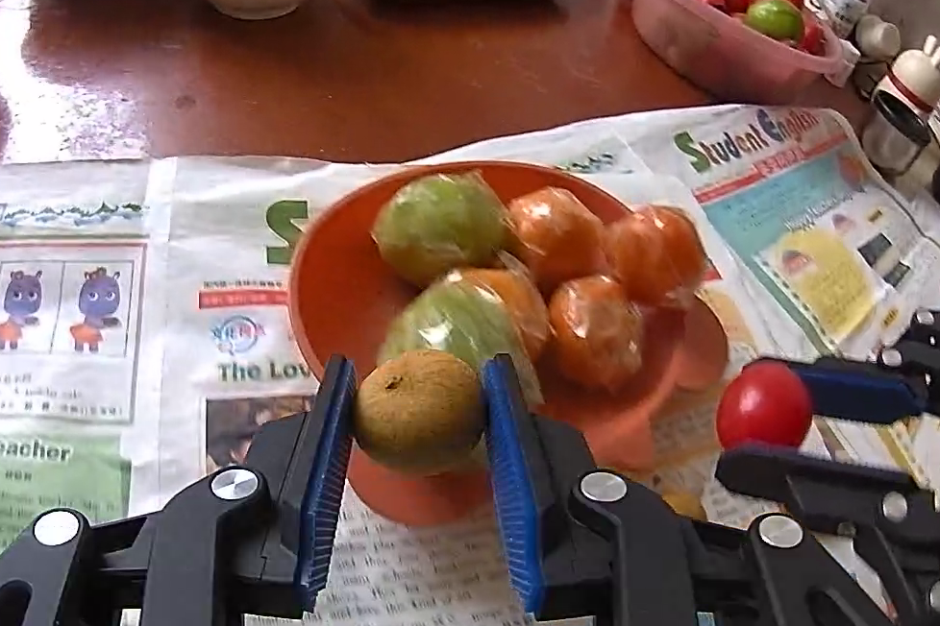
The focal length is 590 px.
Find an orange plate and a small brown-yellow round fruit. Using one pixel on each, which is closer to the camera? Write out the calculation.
Orange plate: at (344, 294), depth ≈ 21.3 cm
Small brown-yellow round fruit: at (418, 416), depth ≈ 11.0 cm
Compare the depths: 11.0 < 21.3
Closer to the camera: small brown-yellow round fruit
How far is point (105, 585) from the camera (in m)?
0.065
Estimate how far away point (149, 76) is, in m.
0.310
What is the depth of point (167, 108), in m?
0.293
